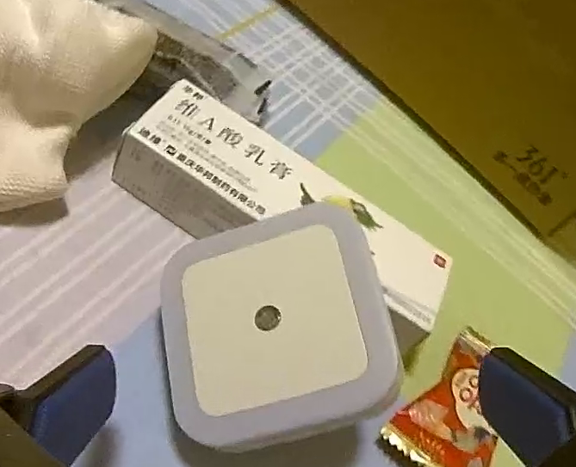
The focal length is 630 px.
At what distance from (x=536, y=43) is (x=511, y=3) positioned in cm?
2.0

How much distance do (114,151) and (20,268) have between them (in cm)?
6.2

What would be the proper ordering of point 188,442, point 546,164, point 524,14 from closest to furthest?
point 188,442 → point 524,14 → point 546,164

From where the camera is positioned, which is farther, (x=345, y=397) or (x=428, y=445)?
(x=428, y=445)

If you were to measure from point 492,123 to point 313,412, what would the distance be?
0.613ft

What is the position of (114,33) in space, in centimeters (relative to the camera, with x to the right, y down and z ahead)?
(-5.7, -6.5, 19.9)

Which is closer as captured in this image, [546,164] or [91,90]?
[91,90]

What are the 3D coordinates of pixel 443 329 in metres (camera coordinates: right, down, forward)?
(0.063, 0.039, 0.254)

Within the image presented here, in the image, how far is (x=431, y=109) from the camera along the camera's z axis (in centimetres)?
31.0

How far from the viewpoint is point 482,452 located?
208 mm

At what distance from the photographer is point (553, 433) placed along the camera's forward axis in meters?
0.10

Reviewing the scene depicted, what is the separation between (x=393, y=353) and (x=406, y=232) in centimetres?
8.0

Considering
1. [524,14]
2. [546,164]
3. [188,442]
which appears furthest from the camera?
[546,164]

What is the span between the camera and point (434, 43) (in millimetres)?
289

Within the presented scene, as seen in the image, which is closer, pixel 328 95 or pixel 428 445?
pixel 428 445

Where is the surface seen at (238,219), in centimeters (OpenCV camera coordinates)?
(-1.6, -0.5, 21.5)

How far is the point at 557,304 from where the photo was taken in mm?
290

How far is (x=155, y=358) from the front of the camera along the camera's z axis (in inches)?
7.80

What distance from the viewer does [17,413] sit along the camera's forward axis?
93mm

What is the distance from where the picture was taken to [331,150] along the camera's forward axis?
0.932 ft

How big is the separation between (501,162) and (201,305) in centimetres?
18.3

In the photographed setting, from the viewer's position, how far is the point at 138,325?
0.20 m

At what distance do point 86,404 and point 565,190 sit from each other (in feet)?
0.81
